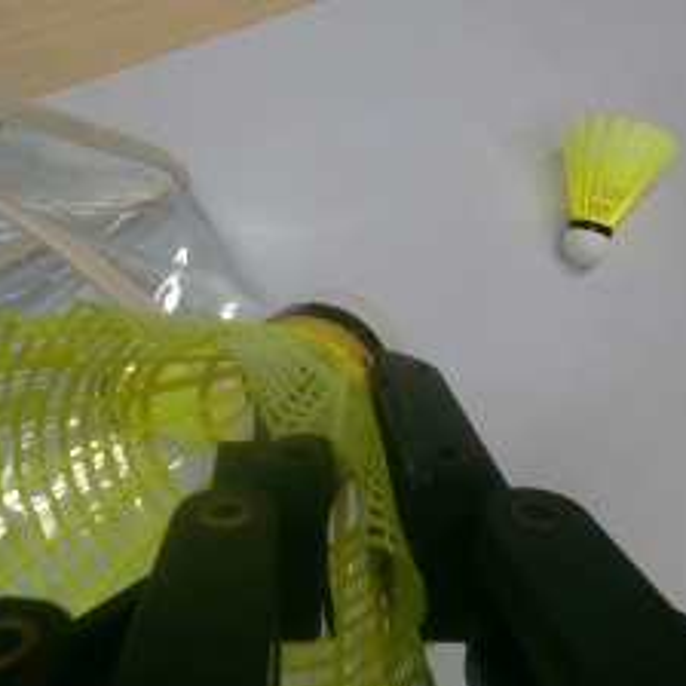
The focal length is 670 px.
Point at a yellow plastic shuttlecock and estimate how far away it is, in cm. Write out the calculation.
Position in the image: (620, 148)
Edge pixels: (564, 160), (630, 205)
Size in pixels = √((630 − 564)² + (205 − 160)²) = 80 px
Physical size ≈ 4.7 cm
Distance = focal length × physical size ÷ size in pixels = 670 × 4.7 ÷ 80 = 39.4 cm
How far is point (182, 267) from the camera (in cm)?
36.7
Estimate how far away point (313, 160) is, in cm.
39.8
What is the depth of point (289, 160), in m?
0.395
